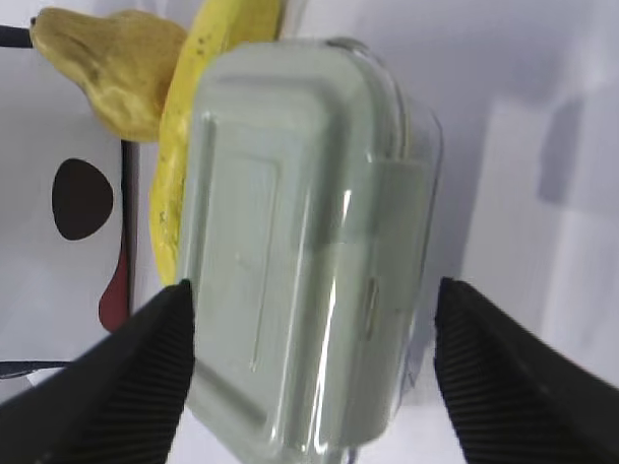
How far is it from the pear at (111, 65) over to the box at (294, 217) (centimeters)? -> Approximately 17.3 cm.
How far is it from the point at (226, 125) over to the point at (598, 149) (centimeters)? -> Approximately 12.0 cm.
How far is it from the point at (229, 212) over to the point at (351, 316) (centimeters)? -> Approximately 6.2 cm.
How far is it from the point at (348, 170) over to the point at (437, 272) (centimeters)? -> Approximately 6.9 cm.
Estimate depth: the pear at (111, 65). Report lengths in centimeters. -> Approximately 26.5 cm.
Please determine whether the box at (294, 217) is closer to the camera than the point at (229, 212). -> Yes.
